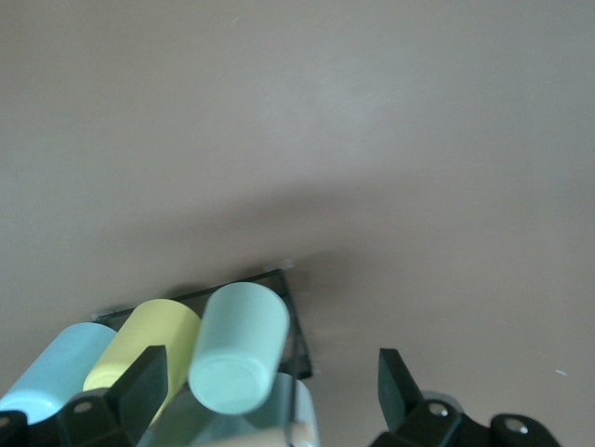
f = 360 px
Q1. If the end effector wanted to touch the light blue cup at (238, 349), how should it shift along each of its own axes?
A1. left by 31 mm, down by 38 mm and forward by 84 mm

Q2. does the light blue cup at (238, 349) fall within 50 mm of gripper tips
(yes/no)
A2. no

